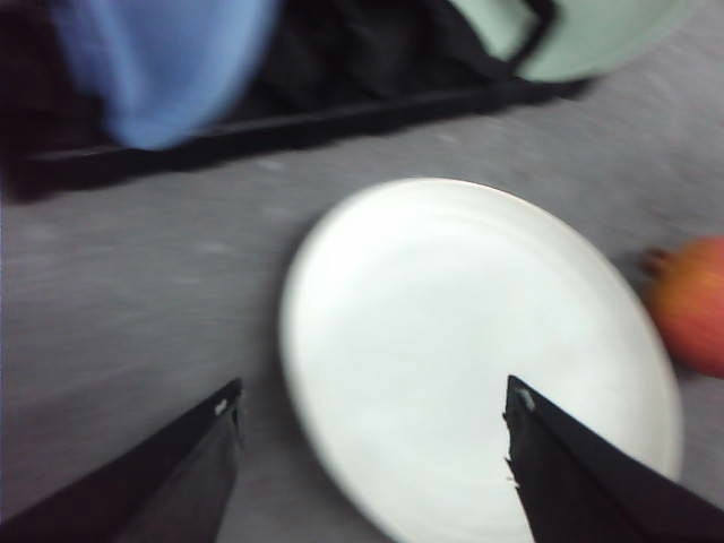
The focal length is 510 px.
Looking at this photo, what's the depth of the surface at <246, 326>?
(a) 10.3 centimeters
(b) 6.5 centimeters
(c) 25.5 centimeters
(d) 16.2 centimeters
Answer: c
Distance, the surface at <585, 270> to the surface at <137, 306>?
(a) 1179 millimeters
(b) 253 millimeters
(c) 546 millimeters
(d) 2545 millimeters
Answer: b
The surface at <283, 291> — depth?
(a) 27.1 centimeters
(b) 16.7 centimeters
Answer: a
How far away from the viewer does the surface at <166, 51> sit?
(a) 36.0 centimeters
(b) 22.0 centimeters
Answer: b
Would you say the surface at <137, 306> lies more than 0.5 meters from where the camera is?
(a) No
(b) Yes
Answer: a
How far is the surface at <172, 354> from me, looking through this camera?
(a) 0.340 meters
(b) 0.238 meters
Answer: b
